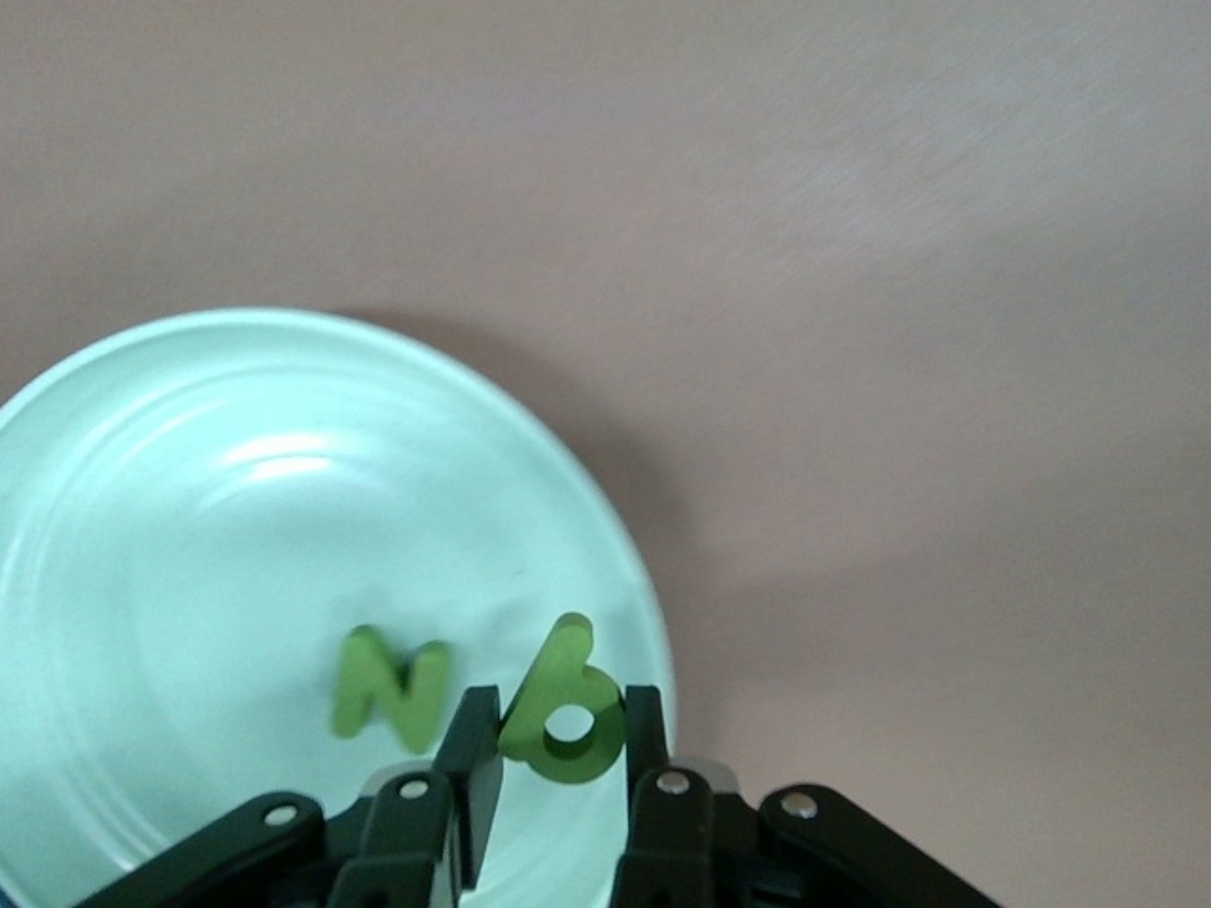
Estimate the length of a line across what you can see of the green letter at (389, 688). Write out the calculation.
True size ≈ 2.9 cm
Edge pixels: (340, 678), (443, 700)
Apparent size = √((443 − 340)² + (700 − 678)²) = 105 px
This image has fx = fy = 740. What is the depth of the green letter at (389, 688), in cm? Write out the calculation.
Depth = focal length × true size / apparent size = 740 × 2.9 / 105 = 20.4 cm
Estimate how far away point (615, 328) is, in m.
0.195
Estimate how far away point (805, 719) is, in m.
0.210
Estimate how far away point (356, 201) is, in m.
0.194
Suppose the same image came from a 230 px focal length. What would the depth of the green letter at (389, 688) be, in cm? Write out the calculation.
Depth = focal length × true size / apparent size = 230 × 2.9 / 105 = 6.4 cm
